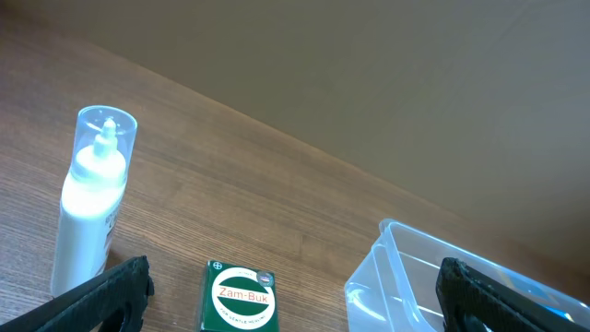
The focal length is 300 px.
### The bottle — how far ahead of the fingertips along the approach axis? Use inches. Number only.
2.7

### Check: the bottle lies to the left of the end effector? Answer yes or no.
Yes.

